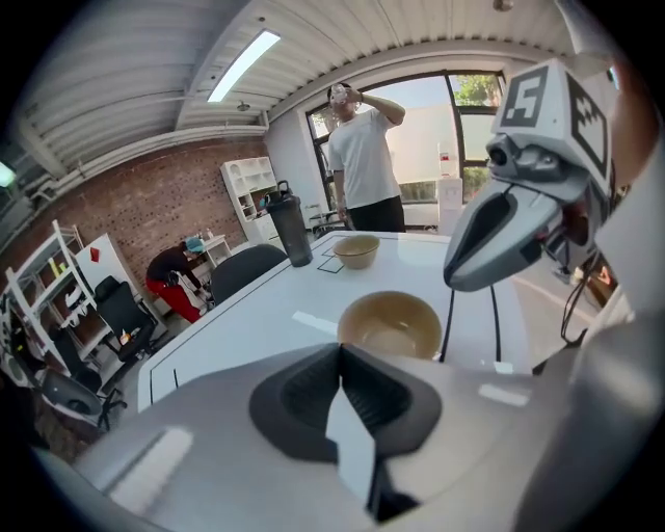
**Find a dark office chair. Give the pixel, then the depth in m. If something is missing from the image, reply 'none'.**
(243, 272), 0.71 metres

**For the surface at (209, 186) and the surface at (391, 307), whose distance to the camera is larger?**
the surface at (209, 186)

**Let me know the depth of the surface at (198, 272).**
2.15 metres

**Does the camera see the surface at (395, 229) from a shorter distance than the white table at (239, 323)? Yes or no? If something is missing from the image, reply 'none'.**
no

